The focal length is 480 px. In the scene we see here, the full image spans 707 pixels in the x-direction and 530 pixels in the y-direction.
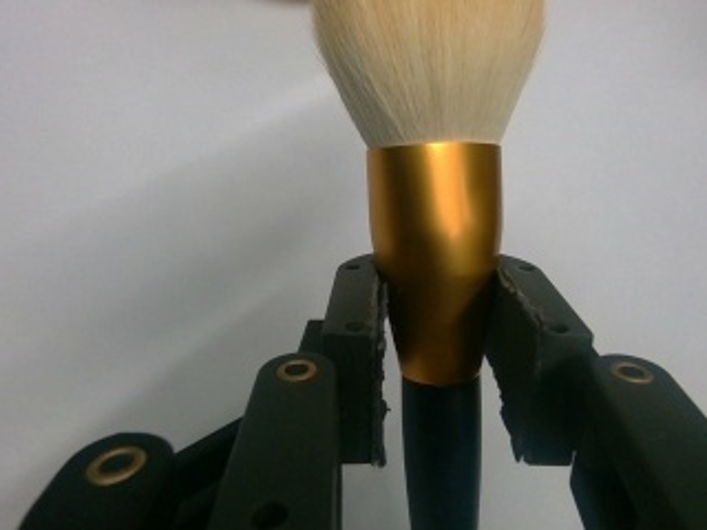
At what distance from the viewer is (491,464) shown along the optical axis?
0.158m

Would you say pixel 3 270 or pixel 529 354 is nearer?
pixel 529 354

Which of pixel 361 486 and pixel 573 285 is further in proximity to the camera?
pixel 573 285

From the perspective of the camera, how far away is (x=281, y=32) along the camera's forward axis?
23.9 centimetres

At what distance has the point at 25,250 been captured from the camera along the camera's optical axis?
0.571ft

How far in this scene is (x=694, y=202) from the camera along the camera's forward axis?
0.732 feet

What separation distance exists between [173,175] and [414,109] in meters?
0.143

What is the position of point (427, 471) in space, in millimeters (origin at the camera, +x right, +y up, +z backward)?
(15, -42, -95)

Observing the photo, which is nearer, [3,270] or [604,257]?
[3,270]

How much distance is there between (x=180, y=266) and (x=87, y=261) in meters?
0.031

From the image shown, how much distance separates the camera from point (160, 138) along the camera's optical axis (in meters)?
0.202

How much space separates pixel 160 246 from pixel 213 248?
18mm

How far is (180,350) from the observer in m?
0.165

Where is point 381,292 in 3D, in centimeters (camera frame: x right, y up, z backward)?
(0.5, -0.5, -8.7)

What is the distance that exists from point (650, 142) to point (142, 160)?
0.799ft

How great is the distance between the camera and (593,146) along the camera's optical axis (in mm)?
231

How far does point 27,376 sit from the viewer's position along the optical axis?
156 millimetres

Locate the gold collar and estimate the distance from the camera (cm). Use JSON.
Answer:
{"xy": [436, 255], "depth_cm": 8.1}
